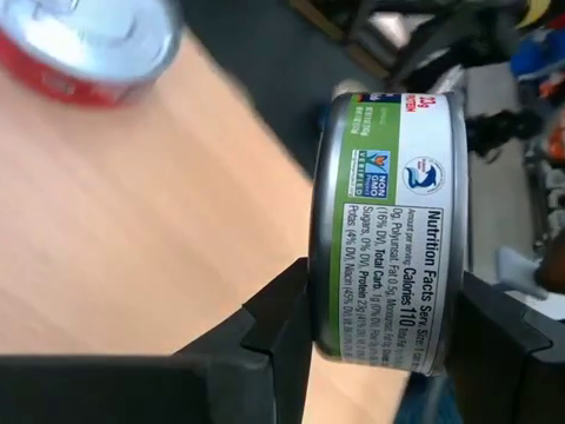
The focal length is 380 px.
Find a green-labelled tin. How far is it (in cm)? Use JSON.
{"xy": [394, 230], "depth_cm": 8.1}
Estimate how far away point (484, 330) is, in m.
0.071
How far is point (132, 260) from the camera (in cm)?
19.5
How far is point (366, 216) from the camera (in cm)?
8.2
